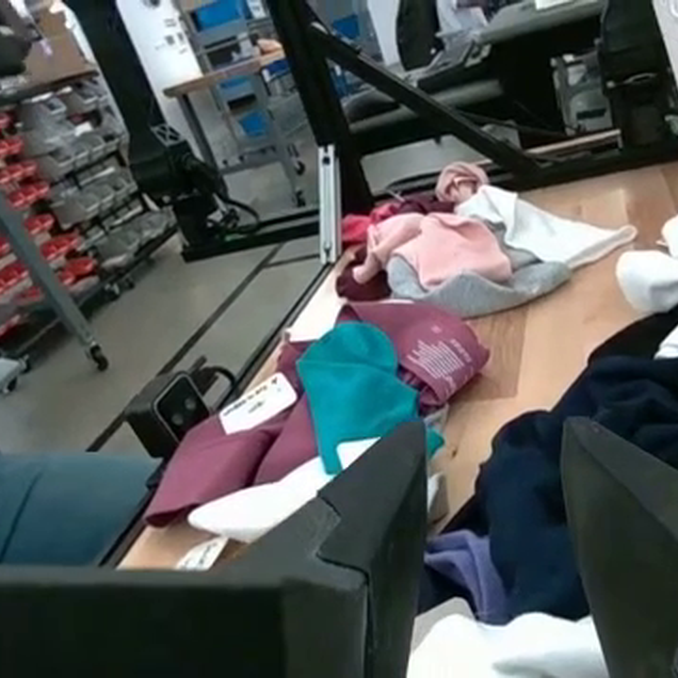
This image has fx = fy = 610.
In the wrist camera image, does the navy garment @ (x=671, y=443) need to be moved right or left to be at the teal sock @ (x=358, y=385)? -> left
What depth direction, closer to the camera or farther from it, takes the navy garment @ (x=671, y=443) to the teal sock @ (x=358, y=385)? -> farther
